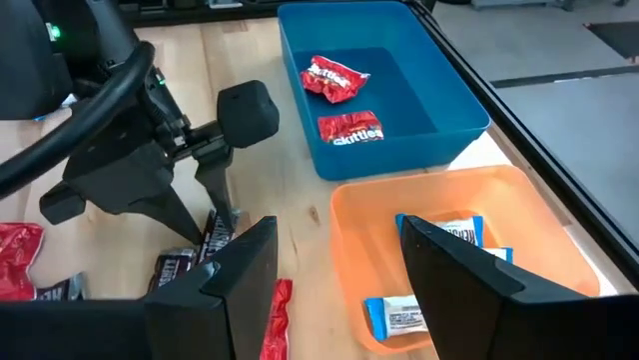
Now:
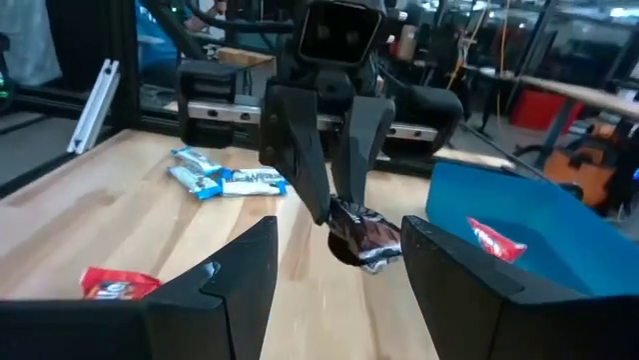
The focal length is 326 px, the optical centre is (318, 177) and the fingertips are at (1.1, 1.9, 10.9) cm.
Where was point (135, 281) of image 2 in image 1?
[2, 230]
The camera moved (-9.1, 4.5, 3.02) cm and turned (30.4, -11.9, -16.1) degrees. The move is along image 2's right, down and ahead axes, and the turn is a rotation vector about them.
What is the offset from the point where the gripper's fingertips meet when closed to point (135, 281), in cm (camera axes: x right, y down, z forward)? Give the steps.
In image 1: (2, 230)
Lens distortion: small
Corrected for the turn = (2, 230) rotated by (-30.4, 11.9, 16.1) degrees = (50, 322)
Parallax in x = 50 - 135 = -85 px
Pixels from centre = 50 - 318 = -268 px
Depth = (focal length * move right - pixels from centre * move ahead) / parallax = (326 * (-9.1) - (-268) * 3.02) / (-85) = (-2966.6 - (-809.36)) / (-85) = -2157.24 / (-85) = 25.4 cm
Right of the camera: about -14.4 cm
Down from the camera: about 8.2 cm
From the fingertips = (right, down, depth) - fingertips = (-14.4, 8.2, 25.4) - (1.1, 1.9, 10.9) = (-15.5, 6.3, 14.5) cm
If I closed now, would that point be between the fingertips? no
